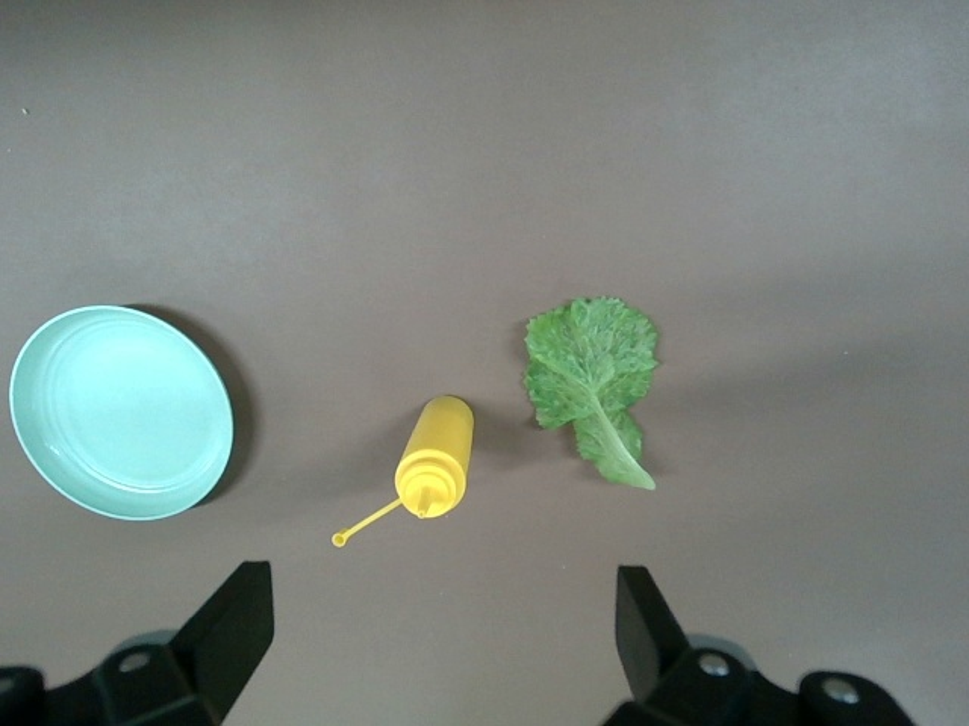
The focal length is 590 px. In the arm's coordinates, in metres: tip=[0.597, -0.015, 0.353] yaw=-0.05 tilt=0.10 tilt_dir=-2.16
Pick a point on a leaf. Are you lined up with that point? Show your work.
Leaf: pixel (591, 347)
Spot straight below the gripper: (492, 353)
Error right in the image ≈ 0.083 m
Error up in the image ≈ 0.008 m
Image right, in the arm's axes = (cos(yaw), sin(yaw)) = (cos(-0.05), sin(-0.05)) = (0.999, -0.050)
Image up, in the arm's axes = (-sin(yaw), cos(yaw)) = (0.050, 0.999)
Move = error right × image right + error up × image up = 0.083 × (0.999, -0.050) + 0.008 × (0.050, 0.999) = (0.083, 0.004) m
Goal = tip + move = (0.597, -0.015) + (0.083, 0.004) = (0.680, -0.011) m
Length of the move = √(0.083² + 0.004²) = 0.083 m
Lined up (within 0.02 m)? 0.083 ≥ 0.02, so no
